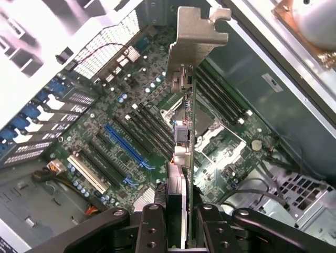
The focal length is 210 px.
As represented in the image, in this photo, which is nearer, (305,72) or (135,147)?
(135,147)

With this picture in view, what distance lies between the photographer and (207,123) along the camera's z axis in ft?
1.21

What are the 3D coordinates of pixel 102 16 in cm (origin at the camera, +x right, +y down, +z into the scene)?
(-7.1, -12.1, 22.2)

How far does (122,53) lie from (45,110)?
0.494 feet

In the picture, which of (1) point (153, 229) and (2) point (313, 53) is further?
(2) point (313, 53)

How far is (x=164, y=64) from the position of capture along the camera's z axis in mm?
368

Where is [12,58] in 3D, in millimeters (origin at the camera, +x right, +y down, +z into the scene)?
(-255, -115, 336)

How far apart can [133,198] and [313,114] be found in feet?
0.98

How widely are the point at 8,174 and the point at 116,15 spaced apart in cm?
25.1

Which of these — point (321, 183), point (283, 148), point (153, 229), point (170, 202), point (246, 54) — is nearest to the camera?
point (153, 229)

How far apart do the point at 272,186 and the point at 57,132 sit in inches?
15.69

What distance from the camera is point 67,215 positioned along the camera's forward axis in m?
0.31

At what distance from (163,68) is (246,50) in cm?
16.5

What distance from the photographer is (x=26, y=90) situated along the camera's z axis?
0.702ft

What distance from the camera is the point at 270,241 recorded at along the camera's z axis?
0.287 ft

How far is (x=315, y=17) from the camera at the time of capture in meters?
0.37

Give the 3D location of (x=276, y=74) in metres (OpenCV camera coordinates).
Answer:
(0.119, -0.059, 0.223)

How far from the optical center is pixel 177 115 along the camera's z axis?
0.37 metres

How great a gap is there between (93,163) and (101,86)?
0.13 m

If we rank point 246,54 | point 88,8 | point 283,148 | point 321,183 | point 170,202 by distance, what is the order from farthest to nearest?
1. point 283,148
2. point 88,8
3. point 321,183
4. point 246,54
5. point 170,202

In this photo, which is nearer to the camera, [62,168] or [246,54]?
[246,54]

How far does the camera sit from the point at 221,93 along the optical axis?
1.207 feet

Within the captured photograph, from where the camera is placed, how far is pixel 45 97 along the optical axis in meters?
0.25
